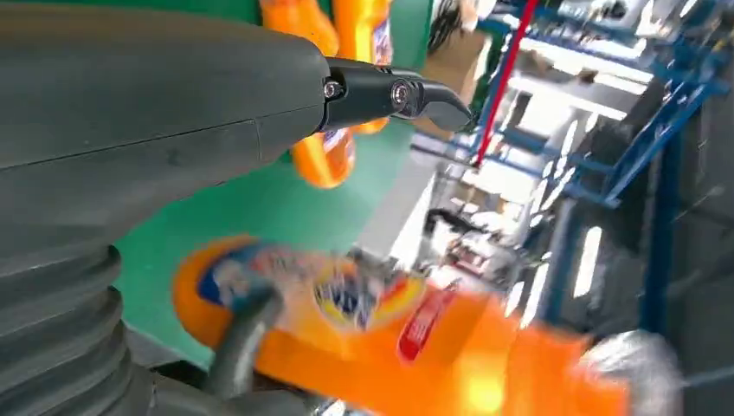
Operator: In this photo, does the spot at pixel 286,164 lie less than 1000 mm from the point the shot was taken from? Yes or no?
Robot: Yes
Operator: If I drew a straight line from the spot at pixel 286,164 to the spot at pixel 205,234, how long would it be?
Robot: 147 mm
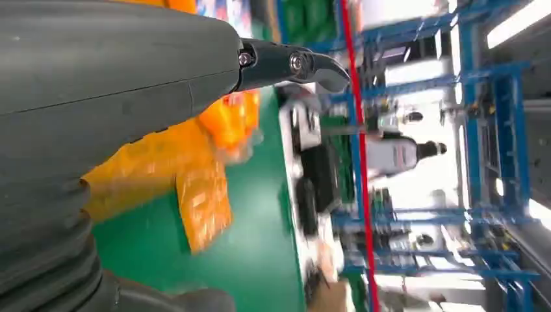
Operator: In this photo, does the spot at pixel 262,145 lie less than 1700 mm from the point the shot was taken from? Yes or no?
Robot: Yes
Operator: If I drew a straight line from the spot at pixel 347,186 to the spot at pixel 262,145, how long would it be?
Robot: 1850 mm
